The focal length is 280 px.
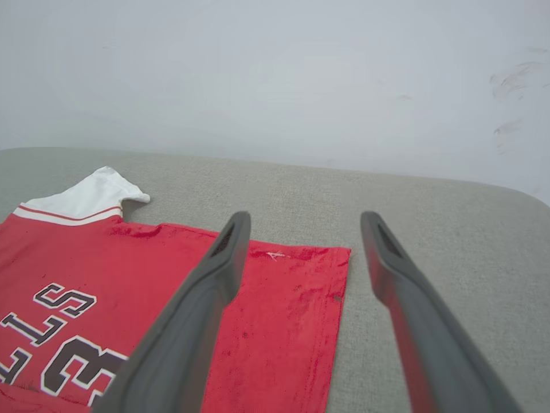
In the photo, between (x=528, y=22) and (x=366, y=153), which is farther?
(x=366, y=153)

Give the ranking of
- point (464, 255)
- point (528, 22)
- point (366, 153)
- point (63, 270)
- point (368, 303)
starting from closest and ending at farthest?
1. point (368, 303)
2. point (464, 255)
3. point (63, 270)
4. point (528, 22)
5. point (366, 153)

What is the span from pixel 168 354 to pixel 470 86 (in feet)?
2.049

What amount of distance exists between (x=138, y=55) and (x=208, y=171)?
0.368 m

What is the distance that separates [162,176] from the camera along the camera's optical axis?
0.471 metres

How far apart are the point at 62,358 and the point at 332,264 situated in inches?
9.80

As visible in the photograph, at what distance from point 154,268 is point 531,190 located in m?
0.740

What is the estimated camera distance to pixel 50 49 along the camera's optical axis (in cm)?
68.3

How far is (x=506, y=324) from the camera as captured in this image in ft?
0.744

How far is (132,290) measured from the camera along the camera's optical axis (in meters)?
0.287

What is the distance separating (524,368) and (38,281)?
1.525 feet

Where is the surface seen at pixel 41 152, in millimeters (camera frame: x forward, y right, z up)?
(636, -505, 118)

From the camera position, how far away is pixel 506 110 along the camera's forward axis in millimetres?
481

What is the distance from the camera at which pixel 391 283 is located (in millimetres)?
77

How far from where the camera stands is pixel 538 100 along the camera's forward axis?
1.495ft

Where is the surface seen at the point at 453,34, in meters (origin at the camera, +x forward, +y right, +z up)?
(0.443, 0.308, 0.299)

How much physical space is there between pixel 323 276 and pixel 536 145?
56.2cm

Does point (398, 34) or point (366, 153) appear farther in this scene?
point (366, 153)

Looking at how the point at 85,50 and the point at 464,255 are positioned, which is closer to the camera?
the point at 464,255

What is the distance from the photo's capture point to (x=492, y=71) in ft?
1.489

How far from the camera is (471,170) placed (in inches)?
22.28

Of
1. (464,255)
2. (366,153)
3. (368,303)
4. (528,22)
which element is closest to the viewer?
(368,303)

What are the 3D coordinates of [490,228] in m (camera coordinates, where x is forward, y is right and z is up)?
(0.318, 0.266, -0.028)
